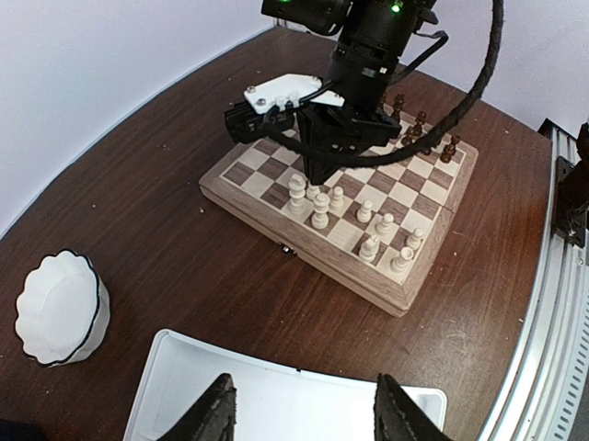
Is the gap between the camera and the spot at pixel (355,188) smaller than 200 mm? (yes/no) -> no
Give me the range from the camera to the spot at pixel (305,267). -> approx. 339 mm
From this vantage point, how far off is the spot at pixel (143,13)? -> approx. 418 mm
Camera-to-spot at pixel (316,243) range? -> approx. 327 mm
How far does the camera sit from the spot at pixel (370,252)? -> approx. 309 mm
